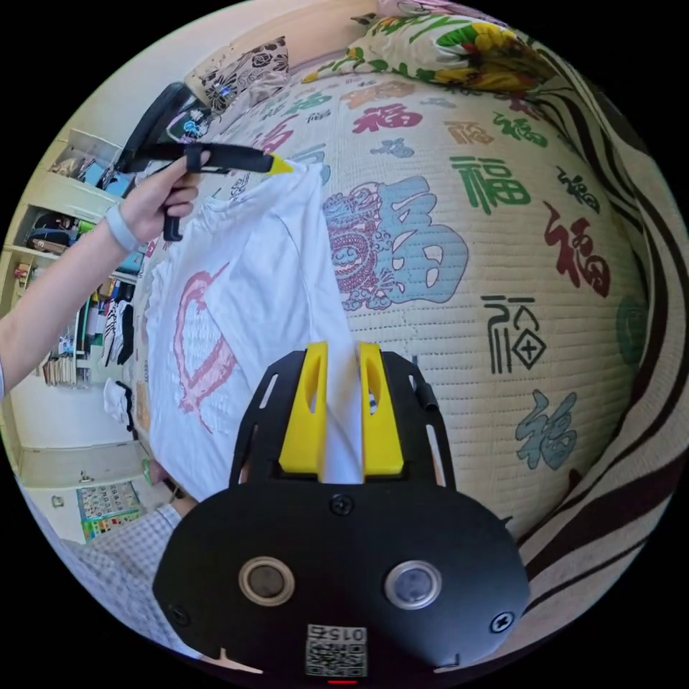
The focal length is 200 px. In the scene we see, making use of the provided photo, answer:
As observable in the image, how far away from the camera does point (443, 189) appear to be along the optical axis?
0.15 m

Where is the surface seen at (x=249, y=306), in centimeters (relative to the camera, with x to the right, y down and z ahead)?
(-11.2, -5.1, 21.3)

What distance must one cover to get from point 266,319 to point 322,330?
0.07 m

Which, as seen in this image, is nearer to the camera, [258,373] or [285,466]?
[285,466]

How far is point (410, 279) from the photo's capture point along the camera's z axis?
157 millimetres

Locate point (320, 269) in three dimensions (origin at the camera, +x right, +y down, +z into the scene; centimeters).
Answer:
(-2.6, -7.8, 18.4)

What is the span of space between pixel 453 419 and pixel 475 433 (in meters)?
0.02

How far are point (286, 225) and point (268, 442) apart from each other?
0.765 feet

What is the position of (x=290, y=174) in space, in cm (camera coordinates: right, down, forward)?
(-8.1, -25.0, 21.6)

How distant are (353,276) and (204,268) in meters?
0.26

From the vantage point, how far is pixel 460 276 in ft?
0.47

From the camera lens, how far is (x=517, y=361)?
126 millimetres

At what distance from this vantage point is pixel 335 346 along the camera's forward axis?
0.17 m

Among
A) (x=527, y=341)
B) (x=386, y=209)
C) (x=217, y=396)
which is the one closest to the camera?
(x=527, y=341)

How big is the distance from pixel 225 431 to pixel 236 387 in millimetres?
67

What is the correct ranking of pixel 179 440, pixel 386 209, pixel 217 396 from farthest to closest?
pixel 179 440
pixel 217 396
pixel 386 209

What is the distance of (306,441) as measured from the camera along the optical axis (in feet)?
0.22

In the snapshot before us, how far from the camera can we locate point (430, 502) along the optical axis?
0.04m

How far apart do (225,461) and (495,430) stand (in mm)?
309

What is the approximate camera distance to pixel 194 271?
0.28m

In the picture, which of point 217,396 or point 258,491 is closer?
point 258,491

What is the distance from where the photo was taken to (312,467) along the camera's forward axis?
5.8 centimetres

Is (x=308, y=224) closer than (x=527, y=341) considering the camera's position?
No
